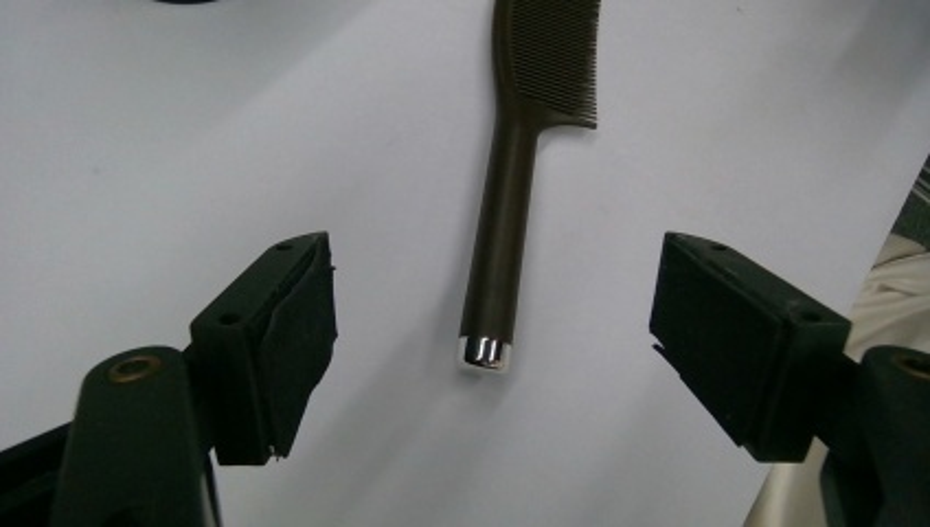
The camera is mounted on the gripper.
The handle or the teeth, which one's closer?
the handle

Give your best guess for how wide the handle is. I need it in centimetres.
1.7 cm

